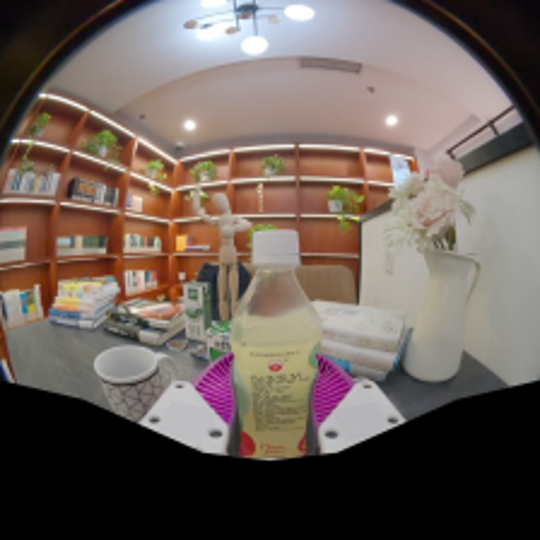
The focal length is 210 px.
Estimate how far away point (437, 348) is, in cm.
22.0
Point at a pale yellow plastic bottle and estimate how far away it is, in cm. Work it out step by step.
Position in the image: (276, 333)
Edge pixels: (232, 343), (319, 343)
Size in the image = 319 - 232 = 87 px
Physical size: about 4.9 cm
Depth = focal length * physical size / size in the image = 210 * 4.9 / 87 = 11.8 cm
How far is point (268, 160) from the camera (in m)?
2.199
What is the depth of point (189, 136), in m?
2.115
